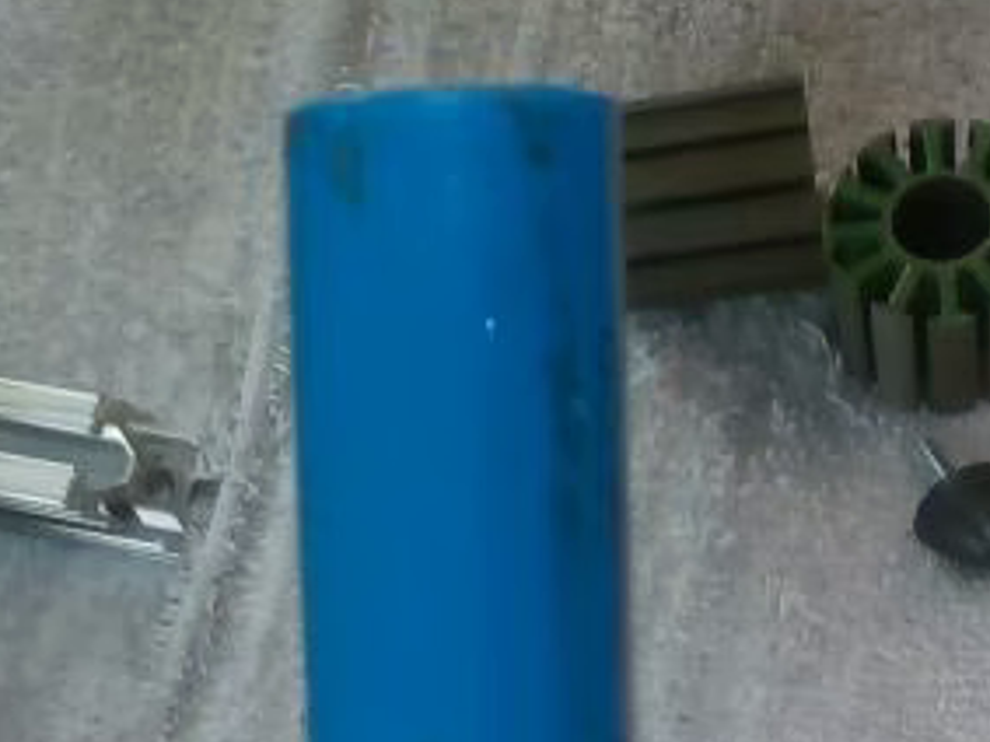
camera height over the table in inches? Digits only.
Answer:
14.9
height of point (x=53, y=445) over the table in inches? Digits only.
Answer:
0.7
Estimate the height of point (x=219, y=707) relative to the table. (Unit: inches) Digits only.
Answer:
0.0
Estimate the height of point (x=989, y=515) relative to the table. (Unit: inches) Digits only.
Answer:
0.6
